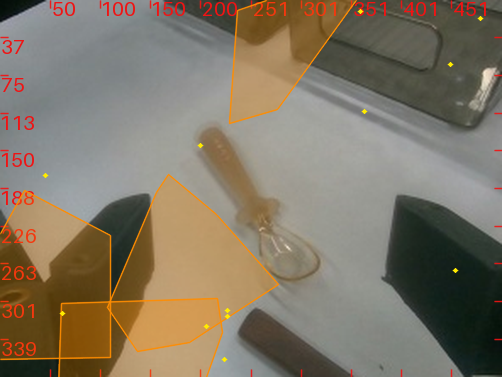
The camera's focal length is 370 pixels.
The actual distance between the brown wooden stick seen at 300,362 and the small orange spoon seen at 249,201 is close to 9 centimetres.
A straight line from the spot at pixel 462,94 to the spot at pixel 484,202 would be 6 centimetres long.
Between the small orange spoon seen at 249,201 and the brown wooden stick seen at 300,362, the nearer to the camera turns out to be the brown wooden stick.
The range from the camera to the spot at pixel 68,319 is 6 centimetres.
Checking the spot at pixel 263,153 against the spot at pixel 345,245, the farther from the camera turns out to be the spot at pixel 263,153.
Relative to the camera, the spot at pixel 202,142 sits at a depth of 26 centimetres.
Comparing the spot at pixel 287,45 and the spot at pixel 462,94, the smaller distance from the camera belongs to the spot at pixel 462,94.
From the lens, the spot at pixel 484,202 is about 21 centimetres away.
